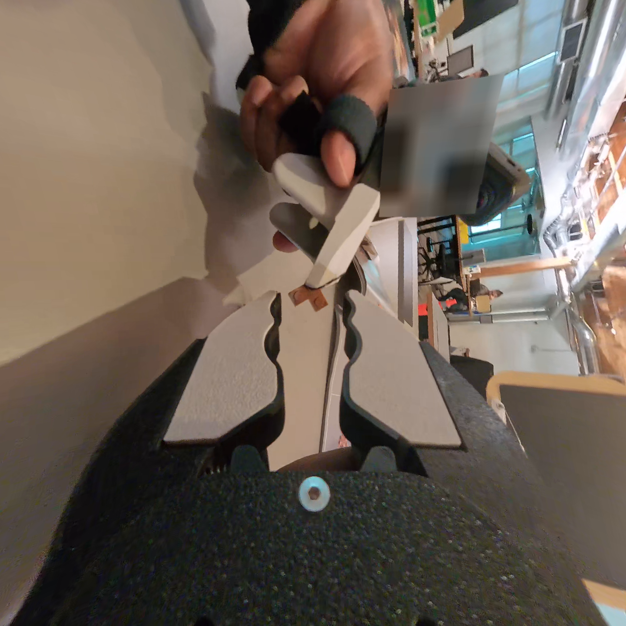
Between the point at <203, 343> and the point at <308, 172>, what's closest to the camera?
the point at <203, 343>

Between the point at <217, 90> and the point at <49, 257>, what's closest to the camera?
the point at <49, 257>

Between the point at <342, 405> and the point at <407, 247>, what's closest to the camera?
the point at <342, 405>

